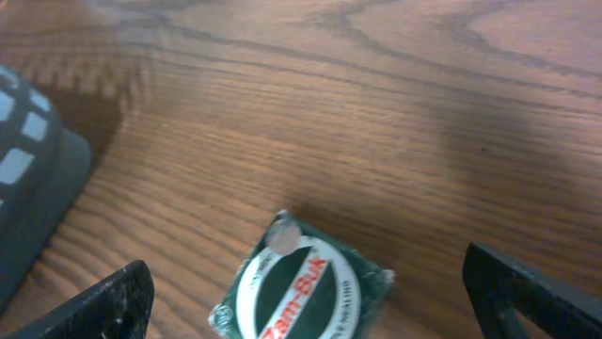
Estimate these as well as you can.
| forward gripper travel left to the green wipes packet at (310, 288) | 2.8 cm |
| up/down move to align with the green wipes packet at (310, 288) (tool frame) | 3.3 cm down |
